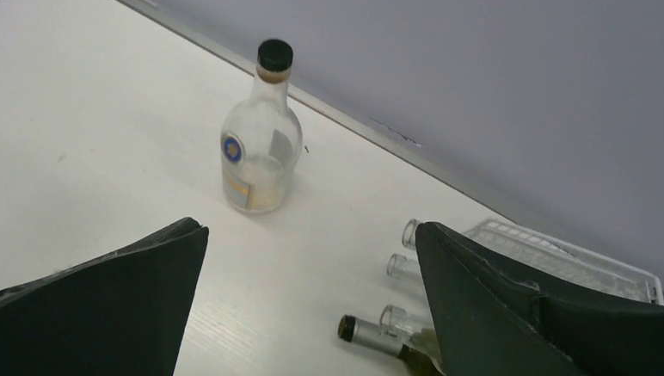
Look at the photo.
> The surface at x=83, y=65 and the surface at x=503, y=283: which one is nearer to the camera?
The surface at x=503, y=283, by the look of it.
> The surface at x=330, y=254 and the surface at x=76, y=363: which one is nearer to the camera?
The surface at x=76, y=363, by the look of it.
> Please report the distance between the lens and the surface at x=588, y=164.
About 50.4 cm from the camera.
> What's the z-distance of the surface at x=366, y=261 from the camera?
It's 50.5 cm away.
> What is the distance between the camera and the surface at x=153, y=188?
47.3 cm or so.
> Say how far the surface at x=330, y=254 is from the surface at x=153, y=188.
roughly 24.8 cm
